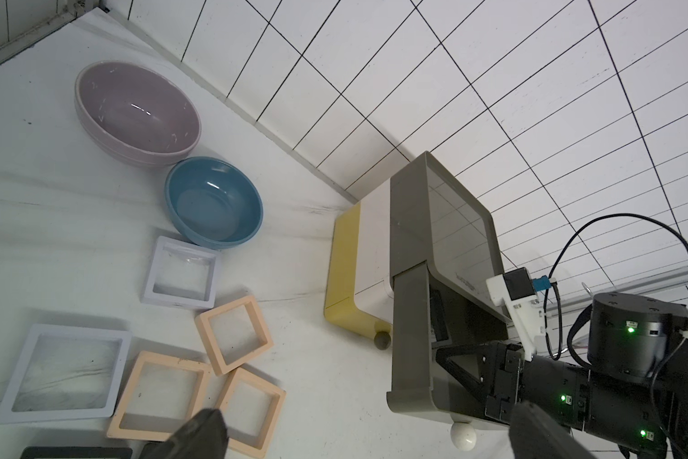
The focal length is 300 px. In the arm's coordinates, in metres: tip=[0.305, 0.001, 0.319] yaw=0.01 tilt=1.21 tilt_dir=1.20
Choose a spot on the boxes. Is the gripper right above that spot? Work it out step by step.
Boxes: pixel (410, 344)
Spot straight below the gripper: (129, 446)
Offset right in the picture ≈ 0.190 m
Offset up in the picture ≈ 0.085 m
Picture right, in the arm's axes = (cos(yaw), sin(yaw)) = (cos(0.01), sin(0.01)) = (1.000, 0.010)
Picture up, in the arm's axes = (-sin(yaw), cos(yaw)) = (-0.010, 1.000)
Move = offset right · picture right + offset up · picture up = 0.190 · (1.000, 0.010) + 0.085 · (-0.010, 1.000) = (0.189, 0.087) m
New position = tip + move = (0.305, 0.001) + (0.189, 0.087) = (0.494, 0.088) m
Length of the move = √(0.189² + 0.087²) = 0.208 m
Lined up (within 0.02 m)? 0.208 ≥ 0.02, so no
